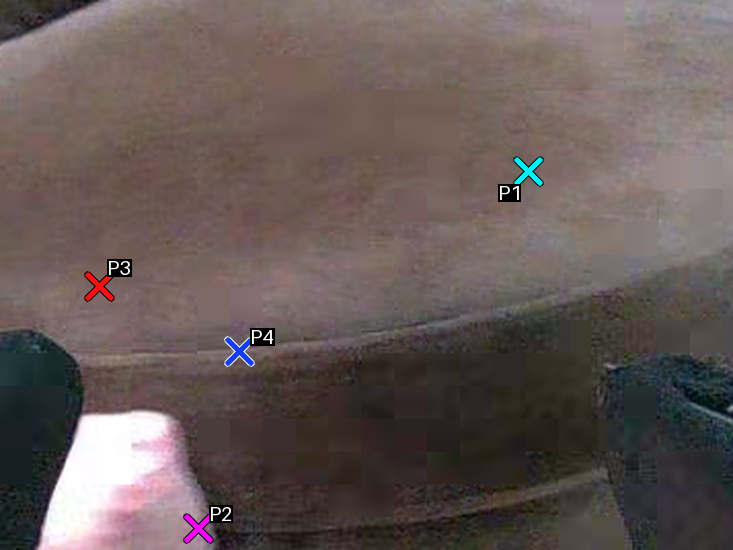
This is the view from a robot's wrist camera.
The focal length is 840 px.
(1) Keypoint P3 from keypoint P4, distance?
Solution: Just about 78 mm.
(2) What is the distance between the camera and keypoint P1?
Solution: The camera is 399 mm from keypoint P1.
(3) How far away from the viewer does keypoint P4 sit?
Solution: Roughly 373 mm from the viewpoint.
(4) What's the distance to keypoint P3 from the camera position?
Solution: That's 390 mm.
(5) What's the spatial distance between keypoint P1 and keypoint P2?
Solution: Around 223 mm.
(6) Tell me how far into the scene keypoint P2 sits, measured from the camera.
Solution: The depth is 370 mm.
